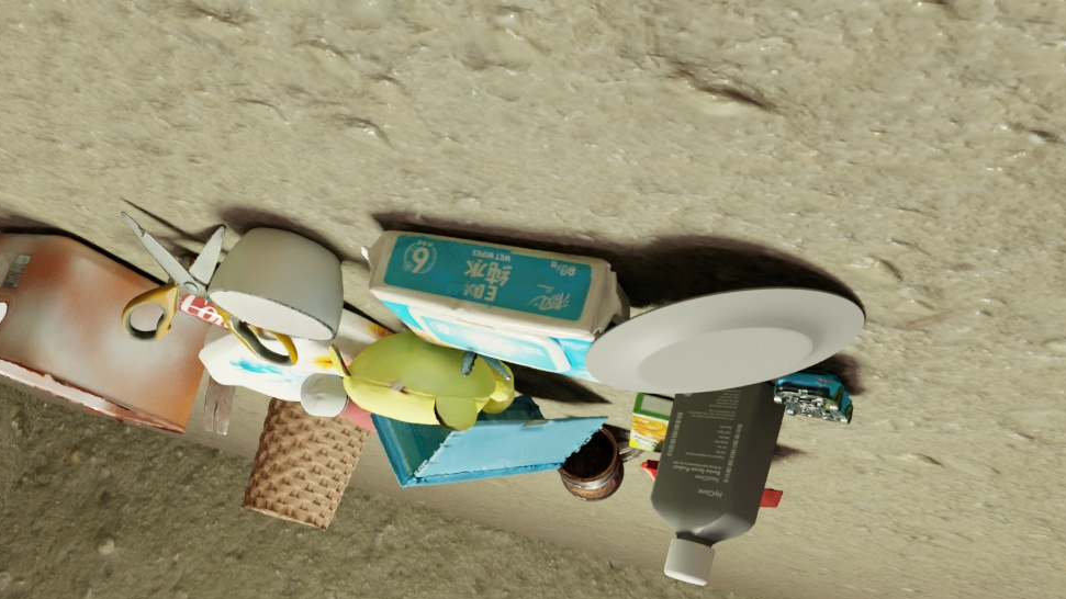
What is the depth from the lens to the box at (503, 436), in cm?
103.9
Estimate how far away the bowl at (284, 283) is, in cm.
85.9
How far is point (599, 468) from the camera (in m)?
1.18
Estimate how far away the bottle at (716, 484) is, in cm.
85.5
